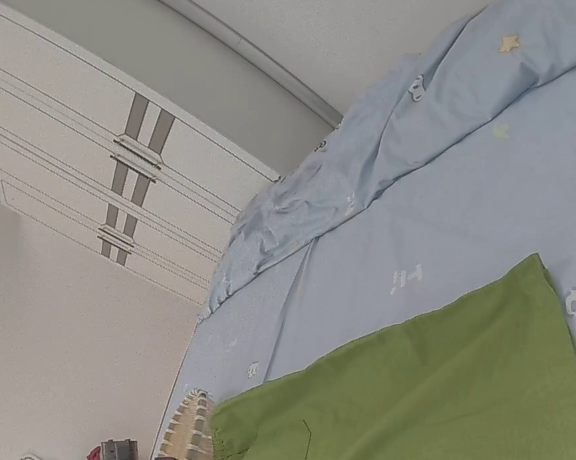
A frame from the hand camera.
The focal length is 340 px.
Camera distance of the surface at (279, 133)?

1.551 m

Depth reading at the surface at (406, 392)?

0.267 m

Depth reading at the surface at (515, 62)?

0.397 m

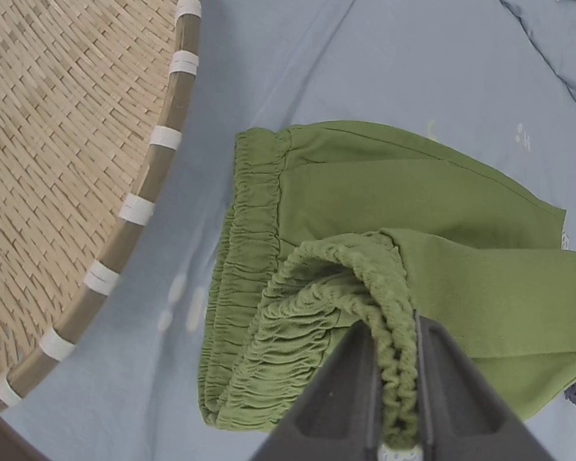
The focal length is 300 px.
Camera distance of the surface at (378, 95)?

0.228 m

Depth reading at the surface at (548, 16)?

0.304 m

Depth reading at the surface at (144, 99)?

0.151 m

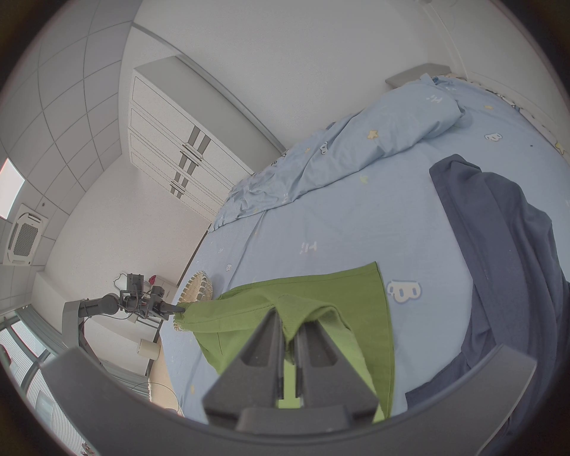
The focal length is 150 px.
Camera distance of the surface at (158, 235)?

2.734 m

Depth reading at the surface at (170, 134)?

1.103 m

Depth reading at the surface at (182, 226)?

3.050 m

